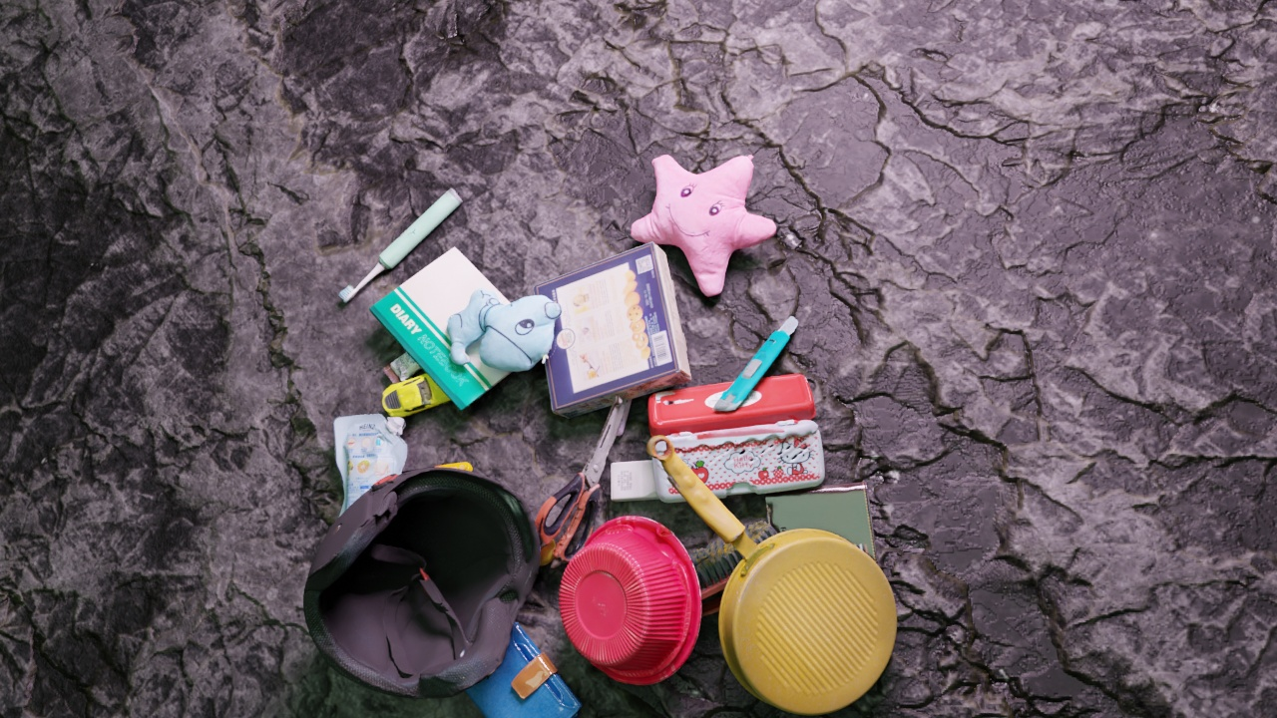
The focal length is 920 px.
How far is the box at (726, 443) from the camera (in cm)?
109.3
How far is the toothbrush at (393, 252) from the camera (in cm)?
131.0
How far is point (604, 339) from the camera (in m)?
1.15
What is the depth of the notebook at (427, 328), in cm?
124.0
